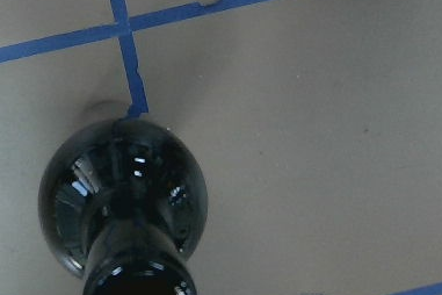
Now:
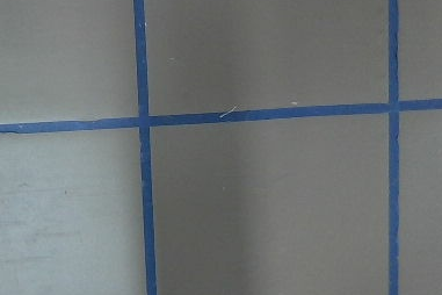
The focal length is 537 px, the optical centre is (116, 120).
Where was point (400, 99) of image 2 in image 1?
[131, 14]
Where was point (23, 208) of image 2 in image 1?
out of view
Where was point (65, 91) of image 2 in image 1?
out of view
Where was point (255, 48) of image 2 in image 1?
out of view
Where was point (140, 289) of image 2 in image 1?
out of view
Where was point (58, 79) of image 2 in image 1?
out of view
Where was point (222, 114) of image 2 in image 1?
out of view
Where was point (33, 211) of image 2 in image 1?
out of view
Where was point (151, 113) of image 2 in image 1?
out of view
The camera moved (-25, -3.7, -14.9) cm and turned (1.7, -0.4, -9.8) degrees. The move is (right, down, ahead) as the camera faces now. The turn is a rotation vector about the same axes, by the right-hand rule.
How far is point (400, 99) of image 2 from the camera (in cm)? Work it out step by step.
In image 1: (131, 14)
Lens distortion: small
With the camera's turn undone = (131, 14) rotated by (-1.7, 0.4, 9.8) degrees = (151, 35)
Shift in x = 151 - 400 = -249 px
Pixels from centre = 151 - 116 = 35 px
Depth = (focal length · move right - pixels from centre · move ahead) / shift = (537 · (-25) - 35 · (-14.9)) / (-249) = (-13425 - (-521.5)) / (-249) = -12903.5 / (-249) = 51.8 cm
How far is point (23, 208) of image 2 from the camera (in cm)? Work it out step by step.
In image 1: out of view, so can't triangulate
Estimated depth ≈ 52.1 cm
